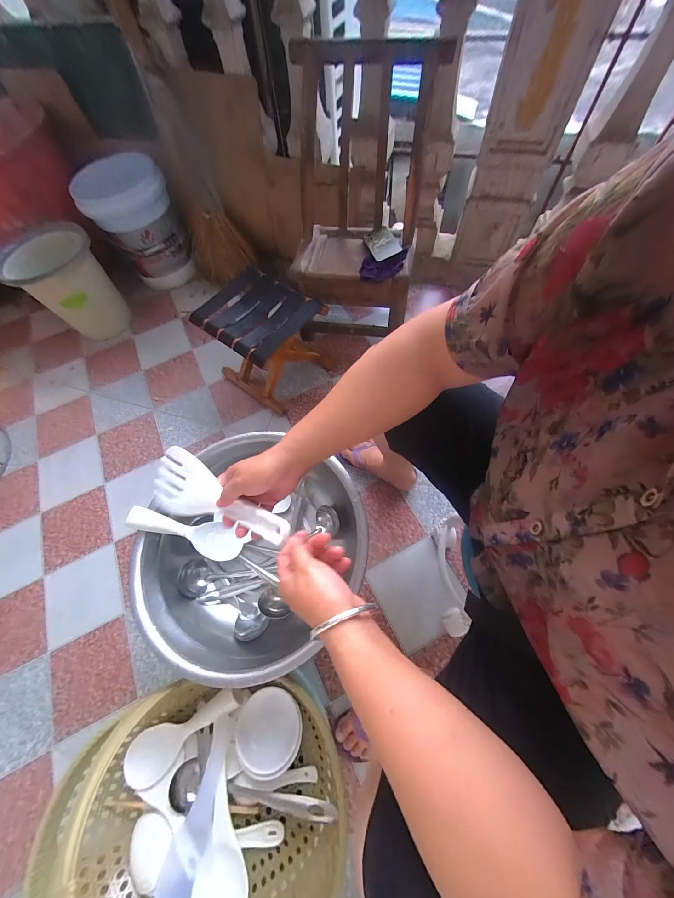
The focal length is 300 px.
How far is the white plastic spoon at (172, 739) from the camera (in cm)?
47.0
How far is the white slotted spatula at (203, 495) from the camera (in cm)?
40.3
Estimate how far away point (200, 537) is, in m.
0.514
